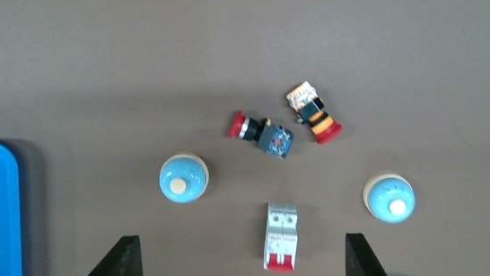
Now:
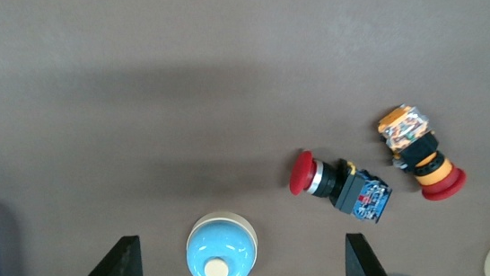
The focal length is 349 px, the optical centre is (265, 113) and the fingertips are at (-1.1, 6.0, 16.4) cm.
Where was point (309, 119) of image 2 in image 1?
[243, 90]
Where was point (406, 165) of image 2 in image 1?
[302, 120]
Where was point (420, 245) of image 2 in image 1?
[318, 178]
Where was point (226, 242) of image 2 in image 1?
[185, 170]
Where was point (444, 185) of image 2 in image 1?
[326, 133]
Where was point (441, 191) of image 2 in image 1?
[324, 136]
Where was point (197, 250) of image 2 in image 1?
[166, 175]
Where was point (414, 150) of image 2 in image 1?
[307, 110]
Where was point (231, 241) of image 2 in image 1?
[189, 170]
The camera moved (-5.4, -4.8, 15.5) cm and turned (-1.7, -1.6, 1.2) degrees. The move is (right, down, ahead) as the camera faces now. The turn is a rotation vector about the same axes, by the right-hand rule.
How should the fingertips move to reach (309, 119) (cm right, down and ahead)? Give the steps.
In image 1: (243, 90)
Lens distortion: small
With the camera's turn undone = (243, 90) rotated by (1.7, 1.6, -1.2) degrees = (252, 80)
Parallax in x = 252 - 309 = -57 px
Pixels from centre = 252 - 265 = -13 px
Depth = (focal length * move right - pixels from centre * move ahead) / parallax = (349 * (-5.4) - (-13) * 15.5) / (-57) = (-1884.6 - (-201.5)) / (-57) = -1683.1 / (-57) = 29.5 cm
Right of the camera = (x - centre x) * depth / focal length = (309 - 265) * 29.5 / 349 = 3.7 cm
Down from the camera = (y - centre y) * depth / focal length = (119 - 113) * 29.5 / 349 = 0.5 cm
Offset = (right, down, depth) - fingertips = (3.7, 0.5, 29.5) - (-1.1, 6.0, 16.4) = (4.8, -5.5, 13.1) cm
Between the fingers? no
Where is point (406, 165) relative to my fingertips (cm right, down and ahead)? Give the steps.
In image 1: (302, 120)
Lens distortion: small
With the camera's turn undone = (302, 120) rotated by (1.7, 1.6, -1.2) degrees = (312, 109)
Parallax in x = 312 - 406 = -94 px
Pixels from centre = 312 - 265 = 47 px
Depth = (focal length * move right - pixels from centre * move ahead) / parallax = (349 * (-5.4) - 47 * 15.5) / (-94) = (-1884.6 - 728.5) / (-94) = -2613.1 / (-94) = 27.8 cm
Right of the camera = (x - centre x) * depth / focal length = (406 - 265) * 27.8 / 349 = 11.2 cm
Down from the camera = (y - centre y) * depth / focal length = (165 - 113) * 27.8 / 349 = 4.1 cm
Offset = (right, down, depth) - fingertips = (11.2, 4.1, 27.8) - (-1.1, 6.0, 16.4) = (12.3, -1.9, 11.4) cm
Between the fingers? no
